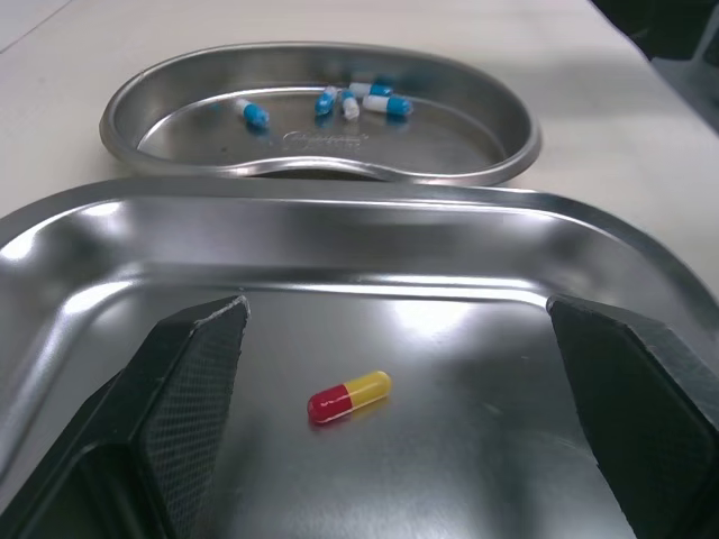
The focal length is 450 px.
Camera-to-red-yellow capsule @ (349, 395) range? I need it in cm. No need to be exact. 12 cm.
